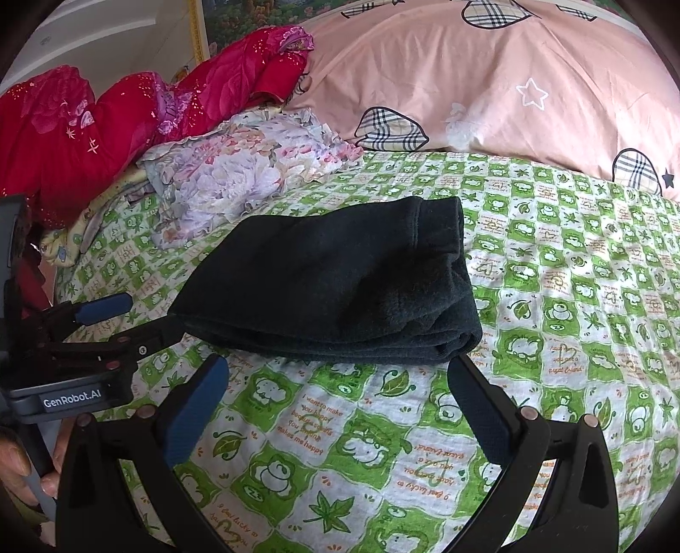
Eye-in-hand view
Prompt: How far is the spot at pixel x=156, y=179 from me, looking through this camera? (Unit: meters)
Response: about 0.41 meters

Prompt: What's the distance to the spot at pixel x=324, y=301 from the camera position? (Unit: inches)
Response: about 6 inches

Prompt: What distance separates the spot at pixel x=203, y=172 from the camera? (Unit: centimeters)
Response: about 42 centimeters

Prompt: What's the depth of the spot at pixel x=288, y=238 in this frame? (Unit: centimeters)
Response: about 22 centimeters

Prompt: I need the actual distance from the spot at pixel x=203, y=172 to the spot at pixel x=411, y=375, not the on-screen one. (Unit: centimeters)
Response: about 48 centimeters

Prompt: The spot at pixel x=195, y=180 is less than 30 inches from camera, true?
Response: yes

